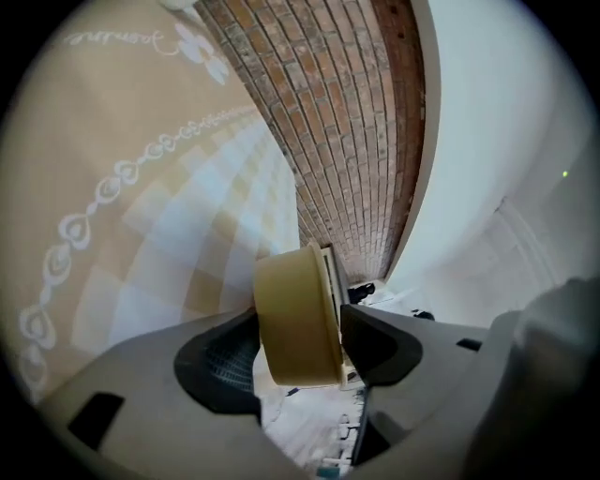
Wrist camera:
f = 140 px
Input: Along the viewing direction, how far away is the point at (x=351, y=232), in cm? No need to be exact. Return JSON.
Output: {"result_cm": 119}
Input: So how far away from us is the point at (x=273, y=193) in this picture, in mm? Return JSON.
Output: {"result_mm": 285}
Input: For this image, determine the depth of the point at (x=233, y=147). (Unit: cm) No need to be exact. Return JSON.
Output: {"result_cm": 18}
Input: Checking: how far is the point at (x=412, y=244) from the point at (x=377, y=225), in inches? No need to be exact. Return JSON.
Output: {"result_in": 19}
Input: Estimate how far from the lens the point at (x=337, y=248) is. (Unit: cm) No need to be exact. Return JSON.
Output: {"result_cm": 139}
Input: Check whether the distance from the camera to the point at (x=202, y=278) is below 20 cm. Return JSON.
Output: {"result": true}
